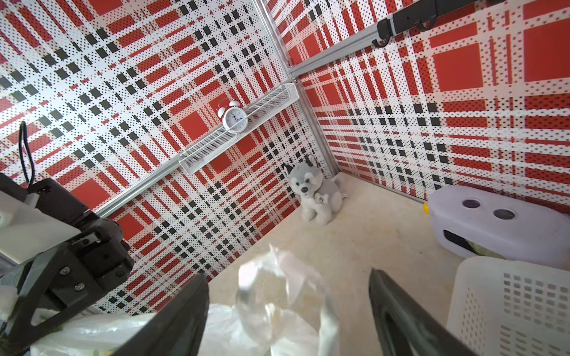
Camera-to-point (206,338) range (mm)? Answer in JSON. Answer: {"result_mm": 234}
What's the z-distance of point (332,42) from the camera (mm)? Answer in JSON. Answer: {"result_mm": 535}
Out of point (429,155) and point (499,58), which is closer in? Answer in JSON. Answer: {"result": "point (499,58)"}
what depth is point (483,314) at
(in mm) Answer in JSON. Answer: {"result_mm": 319}
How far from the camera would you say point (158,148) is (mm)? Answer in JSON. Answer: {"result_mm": 664}
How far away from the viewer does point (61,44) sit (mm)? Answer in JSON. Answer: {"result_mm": 524}
